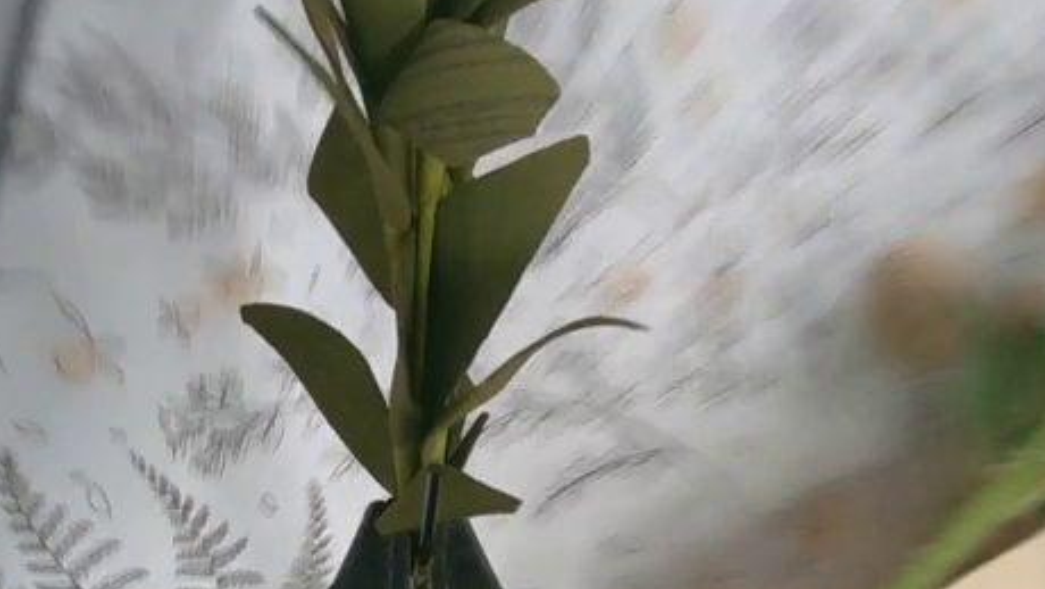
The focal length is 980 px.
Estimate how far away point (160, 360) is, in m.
0.229
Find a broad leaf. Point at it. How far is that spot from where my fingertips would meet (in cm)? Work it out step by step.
Where the fingertips would meet: at (426, 525), depth: about 14.9 cm
Broad leaf: at (473, 94), depth: about 11.4 cm
Ahead = object depth - fingertip depth = 11.4 - 14.9 = -3.5 cm
Right of the fingertips: about 0.6 cm
Down from the fingertips: about -5.5 cm
Total distance = sqrt(ahead^2 + right^2 + down^2) = sqrt((-3.5)^2 + 0.6^2 + (-5.5)^2) = 6.5 cm
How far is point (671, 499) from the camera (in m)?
0.269
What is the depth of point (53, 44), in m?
0.214
